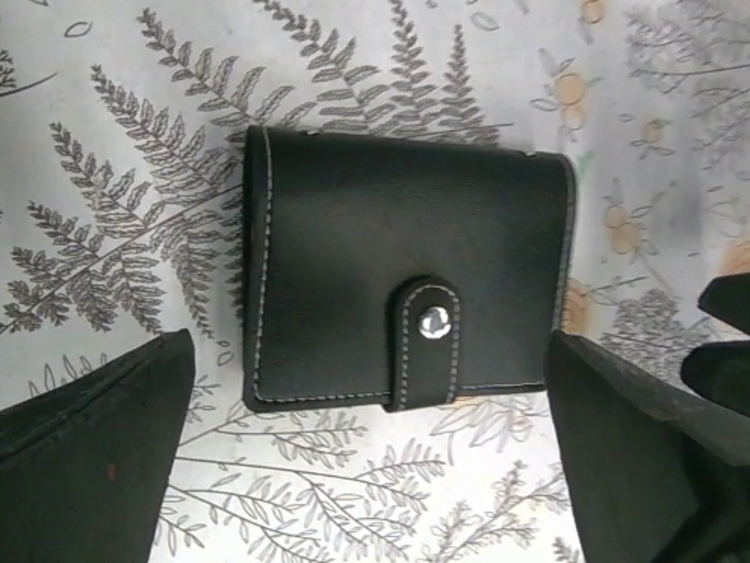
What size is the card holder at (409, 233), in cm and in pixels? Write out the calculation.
Real size ≈ 7.8 cm
Edge pixels: (409, 139), (409, 407)
Size in the image = 407 − 139 = 268 px
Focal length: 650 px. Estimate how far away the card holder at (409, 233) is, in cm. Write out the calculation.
Distance = focal length × real size / size in the image = 650 × 7.8 / 268 = 18.9 cm
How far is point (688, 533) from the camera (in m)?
0.081
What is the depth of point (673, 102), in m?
0.251
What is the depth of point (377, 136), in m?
0.184
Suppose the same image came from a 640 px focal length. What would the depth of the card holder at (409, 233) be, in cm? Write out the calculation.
Distance = focal length × real size / size in the image = 640 × 7.8 / 268 = 18.6 cm
